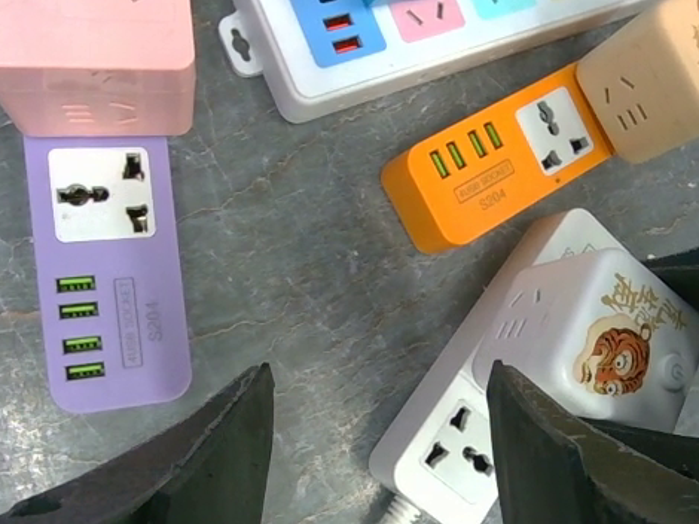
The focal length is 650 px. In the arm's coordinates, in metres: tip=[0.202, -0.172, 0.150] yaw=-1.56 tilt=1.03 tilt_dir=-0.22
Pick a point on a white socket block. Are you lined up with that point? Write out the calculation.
White socket block: at (451, 450)
Spot straight below the gripper: (273, 379)
Error right in the image: about 0.072 m
Error up in the image: about -0.030 m
Image right, in the arm's axes = (cos(yaw), sin(yaw)) = (cos(-1.56), sin(-1.56)) = (0.011, -1.000)
Image up, in the arm's axes = (-sin(yaw), cos(yaw)) = (1.000, 0.011)
Move = error right * image right + error up * image up = 0.072 * (0.011, -1.000) + (-0.030) * (1.000, 0.011) = (-0.029, -0.072) m
Goal = tip + move = (0.202, -0.172) + (-0.029, -0.072) = (0.173, -0.244) m
Length of the move = sqrt((-0.029)^2 + (-0.072)^2) = 0.078 m
Lined up (within 0.02 m)? 0.078 >= 0.02, so no
